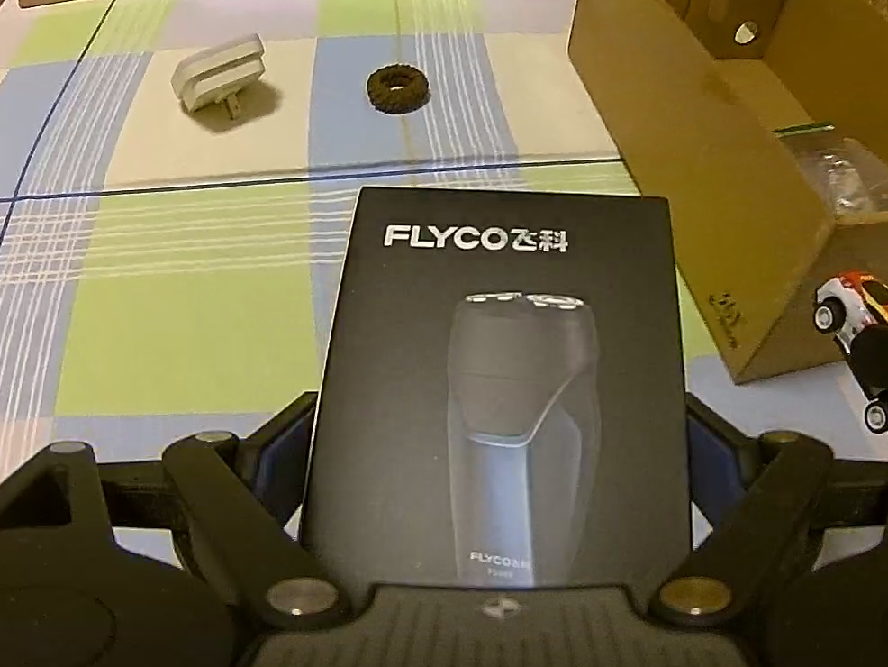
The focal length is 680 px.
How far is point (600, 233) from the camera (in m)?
0.155
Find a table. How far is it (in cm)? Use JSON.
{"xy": [69, 247], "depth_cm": 36.4}
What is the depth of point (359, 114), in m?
0.483
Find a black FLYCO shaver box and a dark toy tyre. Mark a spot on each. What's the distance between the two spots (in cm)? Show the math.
Black FLYCO shaver box: at (502, 382), depth ~ 13.5 cm
Dark toy tyre: at (398, 89), depth ~ 48.6 cm
Gap in the image plane ~ 16.0 cm
Depth gap = 48.6 - 13.5 = 35.1 cm
Straight-line distance = sqrt(gap in the image plane**2 + depth gap**2) = sqrt(16.0**2 + 35.1**2) = 38.6 cm
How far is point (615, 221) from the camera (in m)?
0.157
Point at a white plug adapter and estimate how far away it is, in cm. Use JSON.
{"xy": [220, 85], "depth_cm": 42.5}
